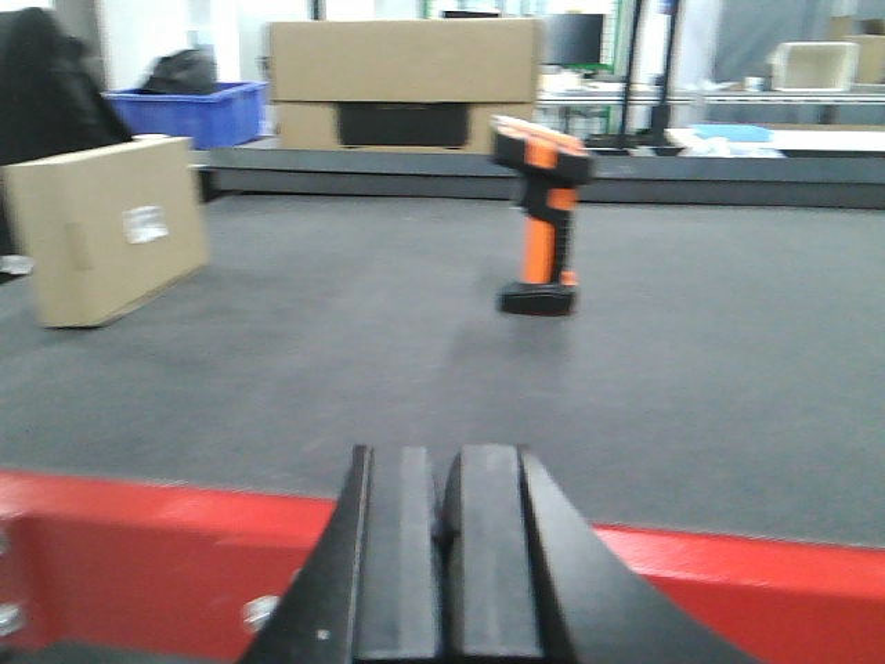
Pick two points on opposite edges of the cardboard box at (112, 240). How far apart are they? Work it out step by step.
Physical size: about 15.9 cm
Edges: (94, 149), (126, 311)
Size in pixels = sqrt((126 - 94)^2 + (311 - 149)^2) = 165 px
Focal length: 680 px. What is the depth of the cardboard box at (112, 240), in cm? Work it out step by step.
Depth = focal length * physical size / size in pixels = 680 * 15.9 / 165 = 65.5 cm
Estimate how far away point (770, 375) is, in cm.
53.4
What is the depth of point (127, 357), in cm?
57.1
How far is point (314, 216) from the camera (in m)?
1.104
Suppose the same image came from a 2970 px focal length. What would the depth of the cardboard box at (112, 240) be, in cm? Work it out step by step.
Depth = focal length * physical size / size in pixels = 2970 * 15.9 / 165 = 286.2 cm
